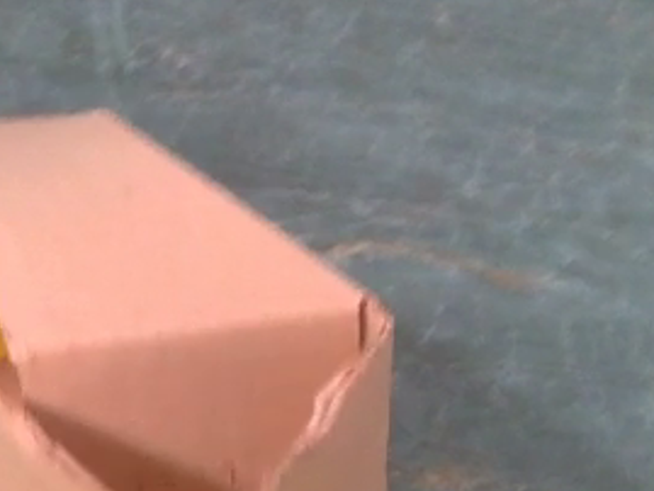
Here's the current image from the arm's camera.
| viewer distance to point [217, 91] | 47.1 cm |
| estimated depth of point [502, 421] | 32.1 cm |
| larger camera distance point [543, 341] or point [149, 370] | Point [543, 341] |
| point [380, 86] distance to camera | 47.6 cm |
